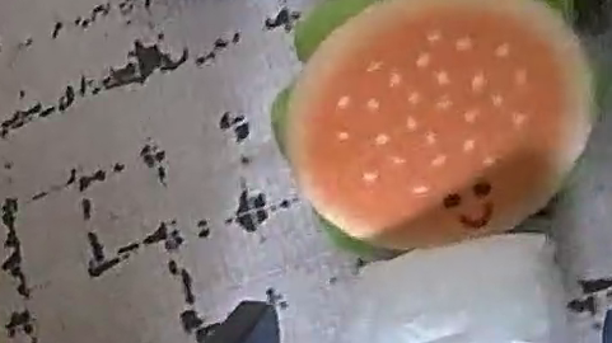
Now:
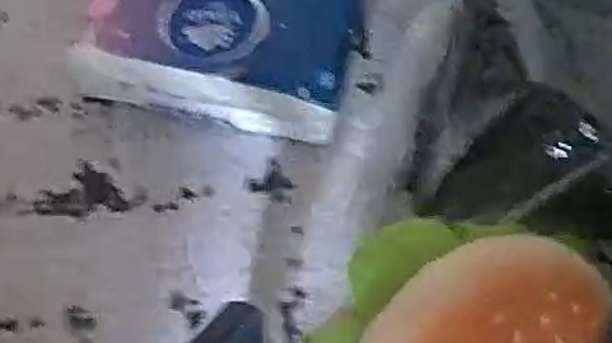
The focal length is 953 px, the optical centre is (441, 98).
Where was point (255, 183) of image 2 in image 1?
[270, 22]
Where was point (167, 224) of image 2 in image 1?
[208, 69]
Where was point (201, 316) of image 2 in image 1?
[246, 131]
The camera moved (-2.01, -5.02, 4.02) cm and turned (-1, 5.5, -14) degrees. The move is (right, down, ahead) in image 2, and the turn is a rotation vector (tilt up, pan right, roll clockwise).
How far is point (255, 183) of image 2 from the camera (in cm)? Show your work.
In image 1: (270, 22)
Lens distortion: small
Without the rotation = (270, 22) rotated by (1, -5.5, 14) degrees = (200, -48)
Disparity in y = -48 - 183 = -231 px
Pixels from centre = -48 - 98 = -146 px
Depth = (focal length * move down - pixels from centre * move ahead) / disparity = (953 * (-5.02) - (-146) * 4.02) / (-231) = (-4784.06 - (-586.92)) / (-231) = -4197.14 / (-231) = 18.2 cm
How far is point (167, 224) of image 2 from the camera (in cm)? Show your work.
In image 1: (208, 69)
Lens distortion: too large to triangulate
Depth: about 17.3 cm
